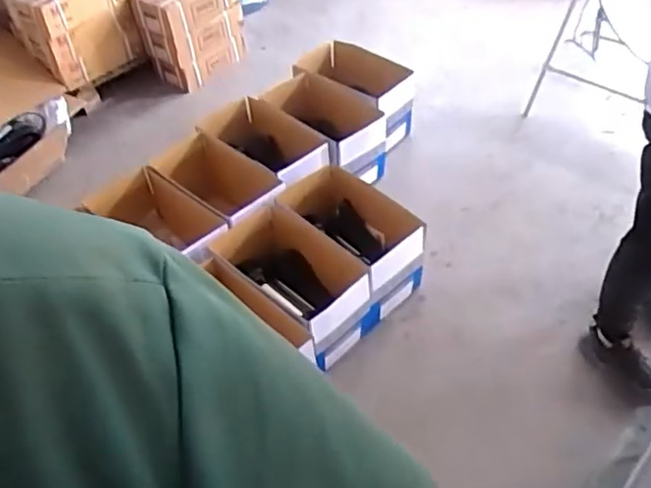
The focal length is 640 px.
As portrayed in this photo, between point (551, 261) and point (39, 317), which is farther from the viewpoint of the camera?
point (551, 261)

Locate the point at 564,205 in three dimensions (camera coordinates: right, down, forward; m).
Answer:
(0.795, -0.128, 2.072)

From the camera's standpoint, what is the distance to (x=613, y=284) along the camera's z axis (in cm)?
158.5

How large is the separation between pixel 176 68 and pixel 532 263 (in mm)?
1644

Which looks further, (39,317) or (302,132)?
(302,132)

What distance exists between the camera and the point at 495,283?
2.020m

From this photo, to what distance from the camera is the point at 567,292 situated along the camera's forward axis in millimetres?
1946

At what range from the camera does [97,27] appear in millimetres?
2517

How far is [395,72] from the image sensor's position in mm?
2270

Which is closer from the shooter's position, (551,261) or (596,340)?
(596,340)

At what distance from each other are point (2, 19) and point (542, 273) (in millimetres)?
2181

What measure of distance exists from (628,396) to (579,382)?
0.125 m

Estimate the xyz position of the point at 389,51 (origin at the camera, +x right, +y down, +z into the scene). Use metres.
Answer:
(0.277, -0.826, 2.720)

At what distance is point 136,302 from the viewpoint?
0.205 metres

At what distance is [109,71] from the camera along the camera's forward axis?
268.9 cm

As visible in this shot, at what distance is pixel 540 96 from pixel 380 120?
2.624 ft

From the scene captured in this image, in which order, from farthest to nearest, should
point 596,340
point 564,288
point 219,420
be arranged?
point 564,288, point 596,340, point 219,420

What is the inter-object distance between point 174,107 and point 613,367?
2.074 m

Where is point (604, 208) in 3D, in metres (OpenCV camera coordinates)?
(0.911, -0.117, 2.021)

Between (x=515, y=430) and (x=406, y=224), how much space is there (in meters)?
0.636

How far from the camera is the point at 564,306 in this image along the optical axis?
1925 millimetres

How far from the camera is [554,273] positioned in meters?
1.985

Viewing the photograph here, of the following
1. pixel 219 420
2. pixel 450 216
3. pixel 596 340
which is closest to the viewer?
pixel 219 420
